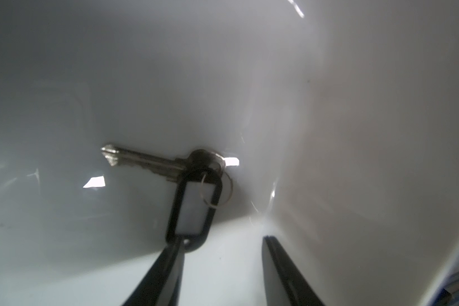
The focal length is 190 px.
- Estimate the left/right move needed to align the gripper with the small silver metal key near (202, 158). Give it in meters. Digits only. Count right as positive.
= -0.013
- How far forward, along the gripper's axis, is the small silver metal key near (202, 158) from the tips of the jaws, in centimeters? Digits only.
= 1.3
